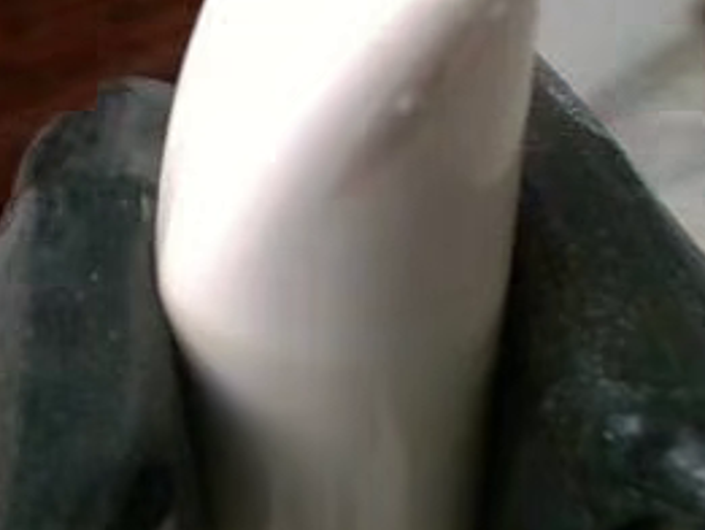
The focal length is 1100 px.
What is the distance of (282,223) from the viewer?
57 millimetres

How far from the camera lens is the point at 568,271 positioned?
0.218 ft

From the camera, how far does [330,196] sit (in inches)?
2.19

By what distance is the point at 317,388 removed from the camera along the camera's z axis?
6.3cm

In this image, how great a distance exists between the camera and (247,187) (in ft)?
0.18

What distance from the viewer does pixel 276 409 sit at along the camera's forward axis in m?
0.06

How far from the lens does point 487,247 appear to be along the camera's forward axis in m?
0.06

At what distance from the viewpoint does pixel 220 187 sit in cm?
5.7
